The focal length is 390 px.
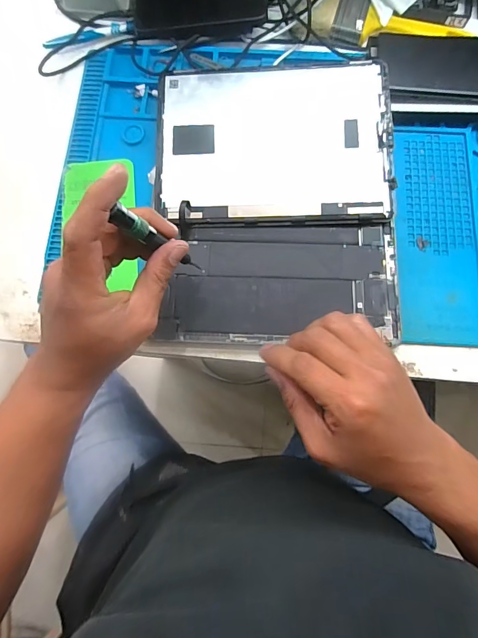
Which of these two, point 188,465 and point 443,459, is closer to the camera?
point 443,459

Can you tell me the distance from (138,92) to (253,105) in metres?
0.13

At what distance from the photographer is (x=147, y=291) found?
0.979 feet

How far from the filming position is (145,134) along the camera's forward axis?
1.336 feet

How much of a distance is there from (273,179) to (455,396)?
947 mm

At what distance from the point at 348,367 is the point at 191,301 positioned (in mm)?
167

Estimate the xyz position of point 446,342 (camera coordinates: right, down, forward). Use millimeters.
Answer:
(197, 20, 366)

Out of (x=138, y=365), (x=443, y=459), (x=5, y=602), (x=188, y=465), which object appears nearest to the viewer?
(x=443, y=459)

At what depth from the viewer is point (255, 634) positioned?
0.24 m

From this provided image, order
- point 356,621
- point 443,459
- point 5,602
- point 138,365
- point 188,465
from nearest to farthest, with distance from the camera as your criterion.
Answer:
point 356,621 < point 443,459 < point 5,602 < point 188,465 < point 138,365

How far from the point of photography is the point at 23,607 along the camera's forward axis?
75.7 cm

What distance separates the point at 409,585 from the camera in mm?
261

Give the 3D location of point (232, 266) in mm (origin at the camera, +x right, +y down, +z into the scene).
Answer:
(-6, -54, 383)

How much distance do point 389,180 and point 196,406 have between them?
87.8 cm

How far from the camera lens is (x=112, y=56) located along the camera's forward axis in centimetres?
41.9

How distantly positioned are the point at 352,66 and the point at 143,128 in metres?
0.23

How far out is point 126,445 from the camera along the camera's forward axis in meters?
0.65

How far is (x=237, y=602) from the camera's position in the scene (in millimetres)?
259

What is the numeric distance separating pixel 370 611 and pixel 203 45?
51.8 centimetres

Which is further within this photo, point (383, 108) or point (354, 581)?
point (383, 108)

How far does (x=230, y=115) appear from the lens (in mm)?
386

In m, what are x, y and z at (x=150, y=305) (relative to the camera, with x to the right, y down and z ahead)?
(-0.067, -0.012, 0.301)

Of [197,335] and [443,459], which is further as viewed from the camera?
[197,335]
